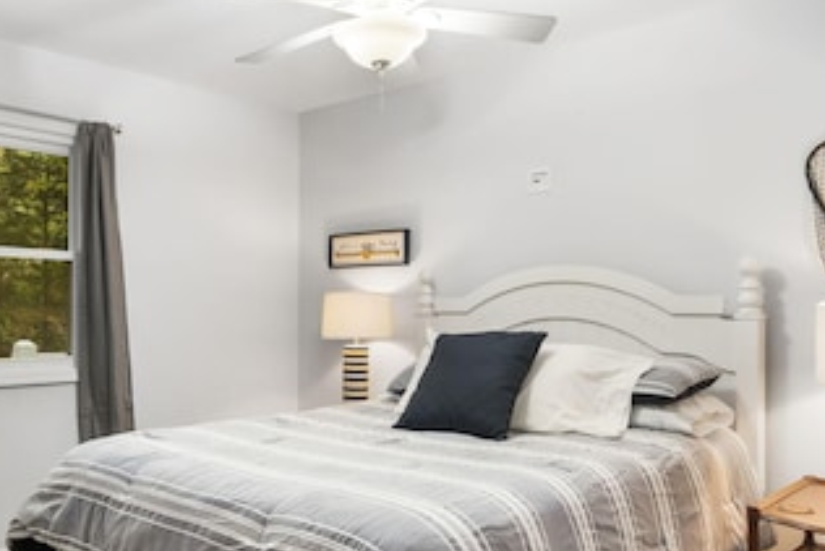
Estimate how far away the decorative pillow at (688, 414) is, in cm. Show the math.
Edge pixels: (632, 427), (732, 408)
Actual size ≈ 36.2 cm
Size in pixels = √((732 - 632)² + (427 - 408)²) = 102 px
Focal length ≈ 810 px
Depth = focal length × actual size / size in pixels = 810 × 36.2 / 102 = 287.5 cm
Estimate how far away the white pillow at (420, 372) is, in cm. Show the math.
Edge pixels: (435, 330), (399, 415)
Actual size ≈ 39.0 cm
Size in pixels = √((435 - 399)² + (415 - 330)²) = 92 px
Depth = focal length × actual size / size in pixels = 810 × 39.0 / 92 = 343.4 cm
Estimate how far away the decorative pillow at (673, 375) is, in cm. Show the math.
Edge pixels: (639, 378), (720, 378)
Actual size ≈ 29.3 cm
Size in pixels = 720 - 639 = 81 px
Depth = focal length × actual size / size in pixels = 810 × 29.3 / 81 = 293.0 cm
